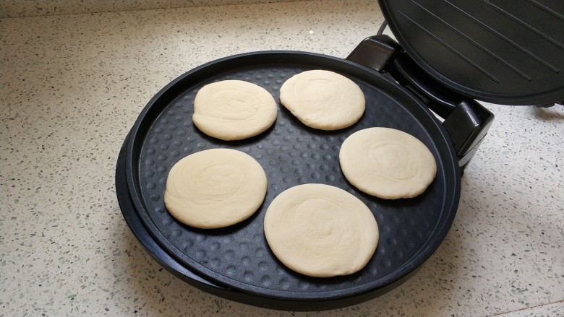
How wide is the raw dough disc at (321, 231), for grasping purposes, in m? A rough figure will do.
I'd say 0.10 metres.
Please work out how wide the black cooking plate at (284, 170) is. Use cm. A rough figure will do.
I'd say 32 centimetres.
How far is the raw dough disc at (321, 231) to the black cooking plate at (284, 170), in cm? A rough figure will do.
The distance is about 8 centimetres.
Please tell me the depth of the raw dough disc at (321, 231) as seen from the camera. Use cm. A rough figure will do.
Roughly 52 centimetres from the viewpoint.
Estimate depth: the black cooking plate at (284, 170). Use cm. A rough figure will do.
Approximately 58 centimetres.
